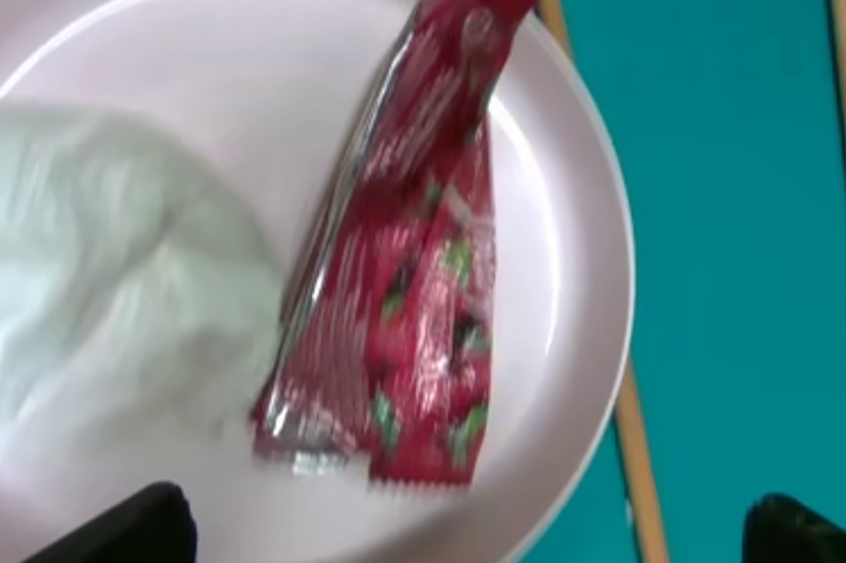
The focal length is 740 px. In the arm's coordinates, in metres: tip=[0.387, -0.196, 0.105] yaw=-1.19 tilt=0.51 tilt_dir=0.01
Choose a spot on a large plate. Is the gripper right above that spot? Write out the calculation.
Large plate: pixel (195, 10)
Where the gripper would land: (395, 407)
Gap right in the picture ≈ -0.051 m
Gap up in the picture ≈ 0.099 m
Picture right, in the arm's axes = (cos(yaw), sin(yaw)) = (cos(-1.19), sin(-1.19)) = (0.372, -0.928)
Picture up, in the arm's axes = (-sin(yaw), cos(yaw)) = (0.928, 0.372)
Move = gap right · picture right + gap up · picture up = -0.051 · (0.372, -0.928) + 0.099 · (0.928, 0.372) = (0.073, 0.084) m
Goal = tip + move = (0.387, -0.196) + (0.073, 0.084) = (0.460, -0.112) m
Distance to move = √(0.073² + 0.084²) = 0.111 m
Lined up (within 0.02 m)? 0.111 ≥ 0.02, so no
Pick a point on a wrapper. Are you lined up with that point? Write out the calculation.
Wrapper: pixel (376, 390)
Where the gripper would land: (395, 407)
Gap right in the picture ≈ -0.004 m
Gap up in the picture ≈ 0.005 m
Picture right, in the arm's axes = (cos(yaw), sin(yaw)) = (cos(-1.19), sin(-1.19)) = (0.372, -0.928)
Picture up, in the arm's axes = (-sin(yaw), cos(yaw)) = (0.928, 0.372)
Move = gap right · picture right + gap up · picture up = -0.004 · (0.372, -0.928) + 0.005 · (0.928, 0.372) = (0.003, 0.006) m
Goal = tip + move = (0.387, -0.196) + (0.003, 0.006) = (0.390, -0.190) m
Distance to move = √(0.003² + 0.006²) = 0.007 m
Lined up (within 0.02 m)? 0.007 < 0.02, so yes
